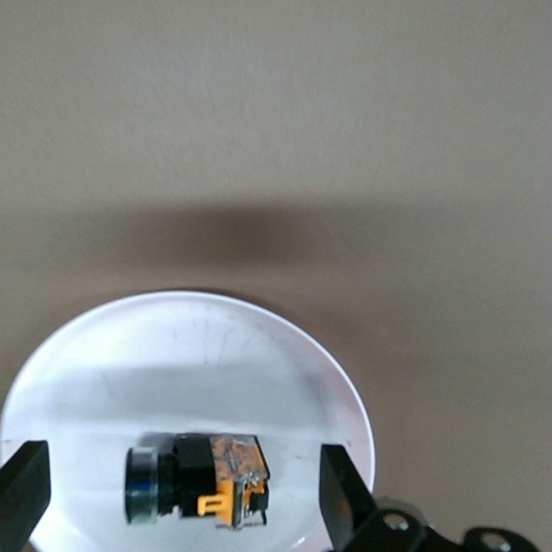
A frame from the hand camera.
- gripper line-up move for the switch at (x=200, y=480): Right 0.1 inches, down 1.3 inches
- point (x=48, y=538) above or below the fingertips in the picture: Below
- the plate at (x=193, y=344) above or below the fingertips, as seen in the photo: Above
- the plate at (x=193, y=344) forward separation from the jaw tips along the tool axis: 2.6 inches
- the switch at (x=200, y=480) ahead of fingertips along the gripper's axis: 1.7 inches
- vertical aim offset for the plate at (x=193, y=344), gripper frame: Up 1.0 inches
